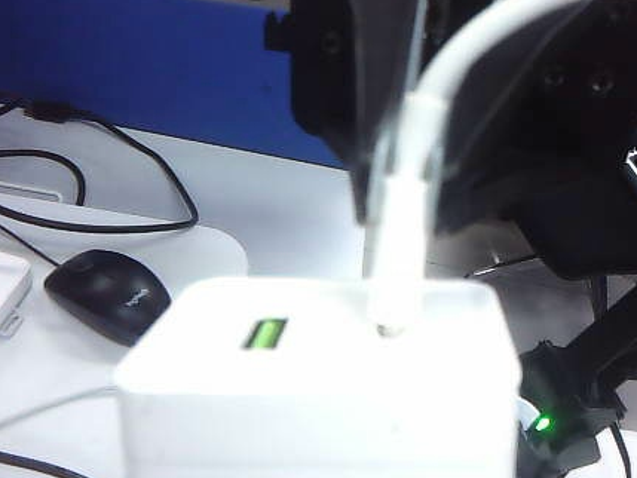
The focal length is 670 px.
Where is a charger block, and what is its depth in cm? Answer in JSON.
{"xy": [279, 419], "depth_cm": 7.0}
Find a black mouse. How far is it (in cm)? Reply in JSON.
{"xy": [104, 288], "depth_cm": 53.2}
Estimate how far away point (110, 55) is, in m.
0.73
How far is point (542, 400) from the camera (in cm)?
52.5
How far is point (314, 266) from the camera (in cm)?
70.8
